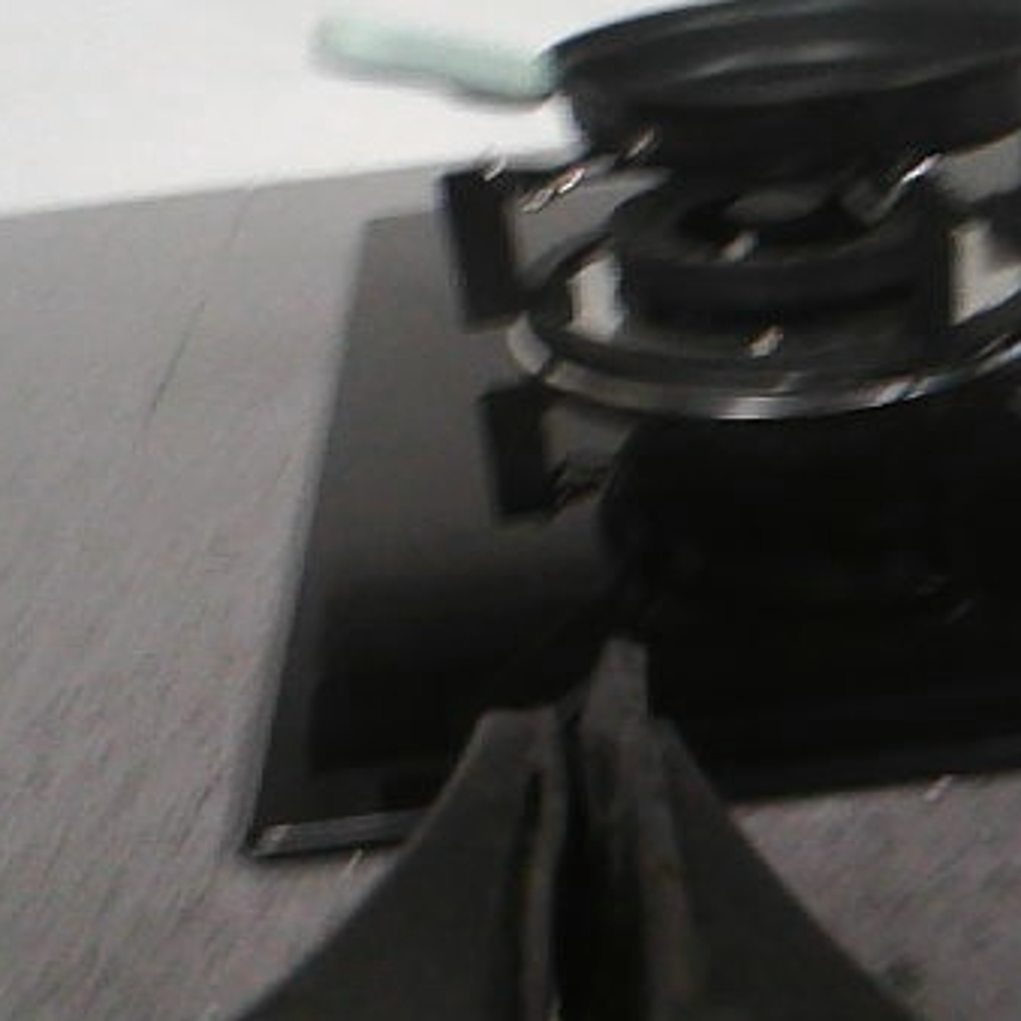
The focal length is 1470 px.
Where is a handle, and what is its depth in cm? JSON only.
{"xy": [474, 76], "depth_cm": 37.4}
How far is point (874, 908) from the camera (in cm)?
24.4
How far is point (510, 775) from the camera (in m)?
0.107
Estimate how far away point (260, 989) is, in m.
0.243
